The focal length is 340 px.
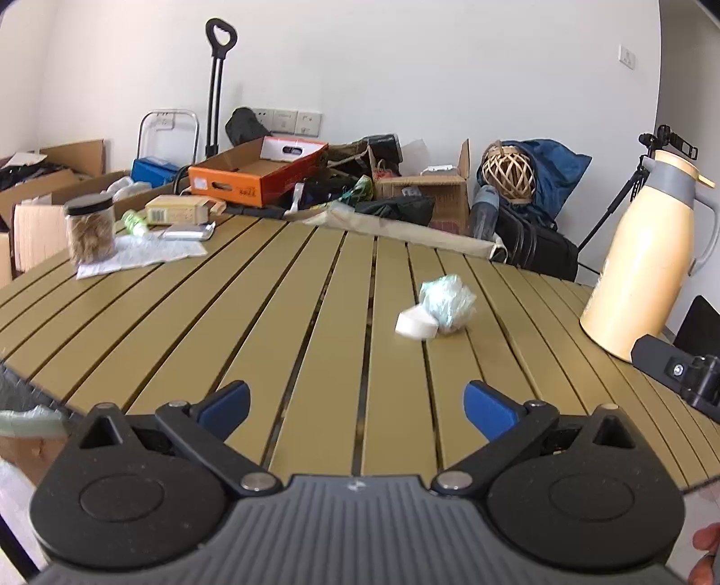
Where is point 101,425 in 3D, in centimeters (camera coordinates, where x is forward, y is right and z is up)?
(6.9, -7.2, -3.5)

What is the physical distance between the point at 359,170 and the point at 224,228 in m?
0.55

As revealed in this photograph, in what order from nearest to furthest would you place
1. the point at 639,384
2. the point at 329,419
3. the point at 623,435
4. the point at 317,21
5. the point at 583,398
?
the point at 623,435 → the point at 329,419 → the point at 583,398 → the point at 639,384 → the point at 317,21

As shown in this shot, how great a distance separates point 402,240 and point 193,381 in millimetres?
516

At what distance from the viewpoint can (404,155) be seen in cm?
96.9

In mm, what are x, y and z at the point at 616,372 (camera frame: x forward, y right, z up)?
(351, 352, -97)

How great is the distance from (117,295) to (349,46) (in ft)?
3.49

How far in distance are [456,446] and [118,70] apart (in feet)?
5.49

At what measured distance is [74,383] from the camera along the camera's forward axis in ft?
0.67

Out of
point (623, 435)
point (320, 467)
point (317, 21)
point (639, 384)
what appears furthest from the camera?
point (317, 21)

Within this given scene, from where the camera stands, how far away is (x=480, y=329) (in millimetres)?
400

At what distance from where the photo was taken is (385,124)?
103.1cm

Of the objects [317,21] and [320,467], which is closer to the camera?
[320,467]

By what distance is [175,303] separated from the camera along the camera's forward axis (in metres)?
0.34

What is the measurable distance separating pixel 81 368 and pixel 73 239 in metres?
0.27

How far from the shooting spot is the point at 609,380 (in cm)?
33.2

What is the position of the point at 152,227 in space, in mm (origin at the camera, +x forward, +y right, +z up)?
(535, -385, 137)

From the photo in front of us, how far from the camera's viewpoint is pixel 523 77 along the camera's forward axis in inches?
35.24

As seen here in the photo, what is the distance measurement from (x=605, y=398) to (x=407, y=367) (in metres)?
0.25

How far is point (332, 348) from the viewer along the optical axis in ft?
1.05

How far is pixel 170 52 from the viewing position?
88.5 centimetres

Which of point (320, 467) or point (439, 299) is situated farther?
point (439, 299)

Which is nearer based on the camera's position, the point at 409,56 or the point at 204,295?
the point at 204,295
